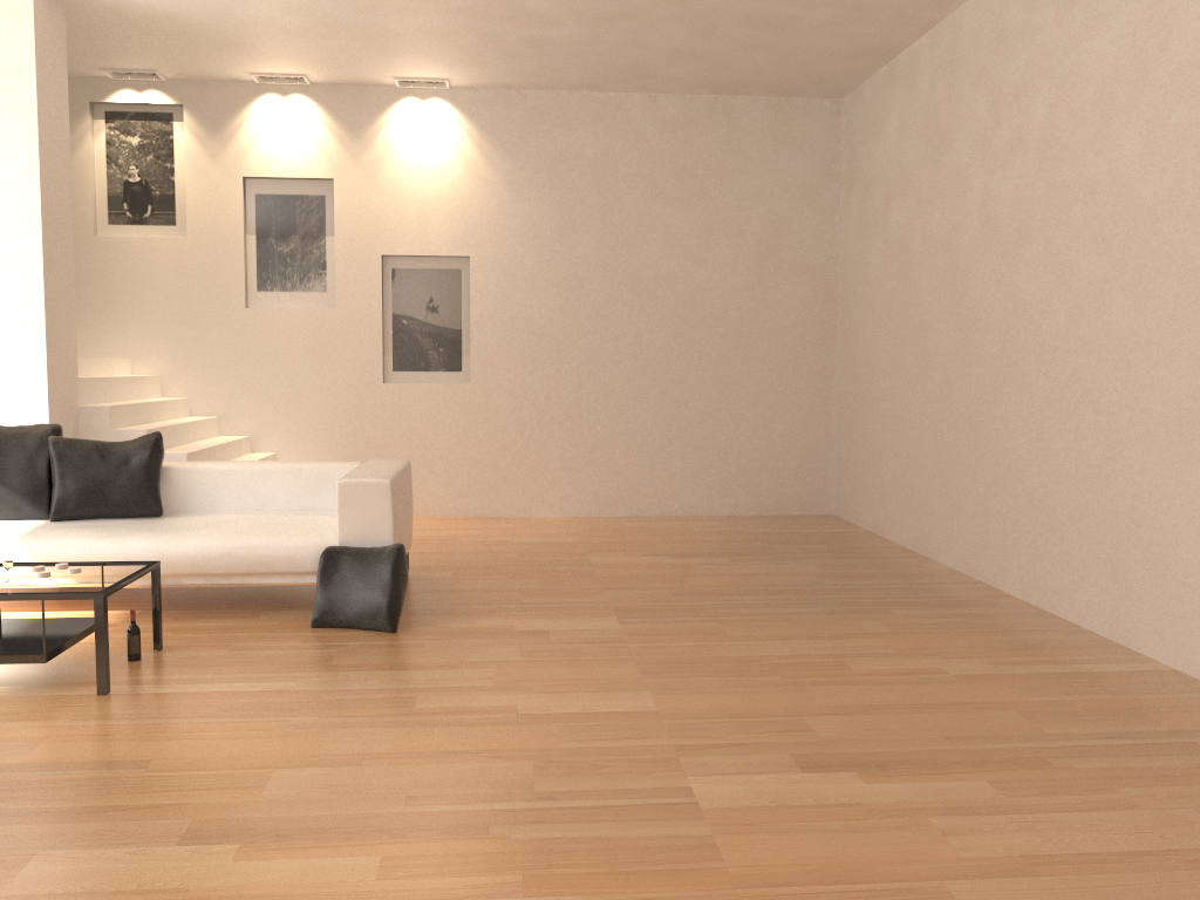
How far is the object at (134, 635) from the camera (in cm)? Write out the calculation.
Endpoints: (133, 609), (134, 661)
Real size ≈ 24.2 cm
Apparent size = √((134 − 133)² + (661 − 609)²) = 52 px
Focal length ≈ 1040 px
Depth = focal length × real size ÷ apparent size = 1040 × 24.2 ÷ 52 = 484.0 cm
